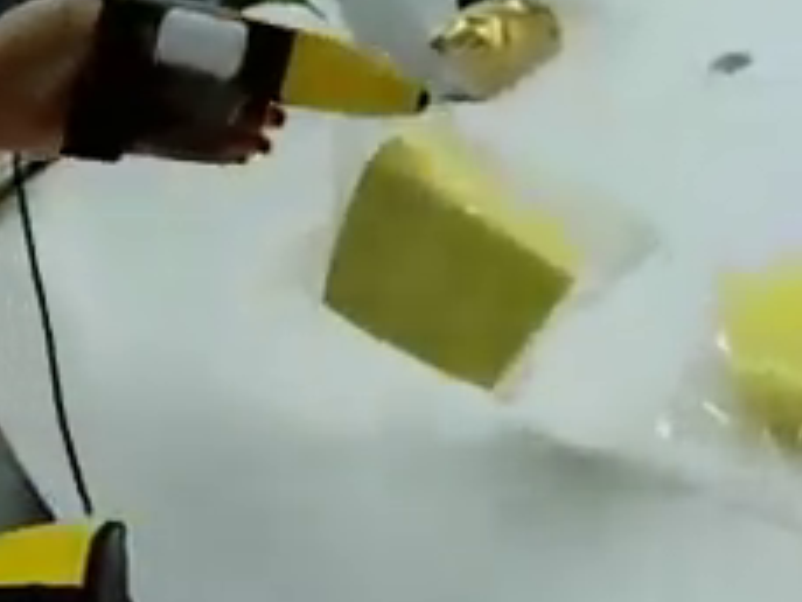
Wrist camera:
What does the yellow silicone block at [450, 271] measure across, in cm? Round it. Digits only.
8

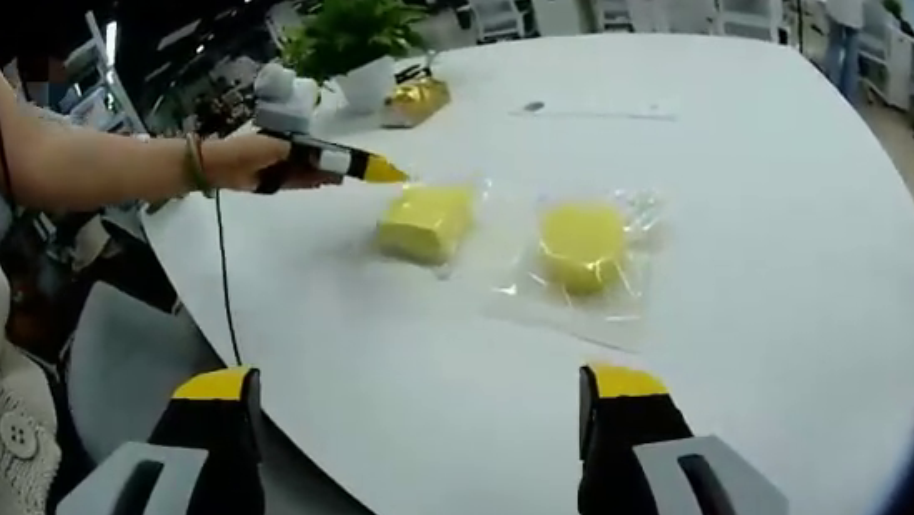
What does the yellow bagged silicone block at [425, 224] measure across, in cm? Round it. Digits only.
9

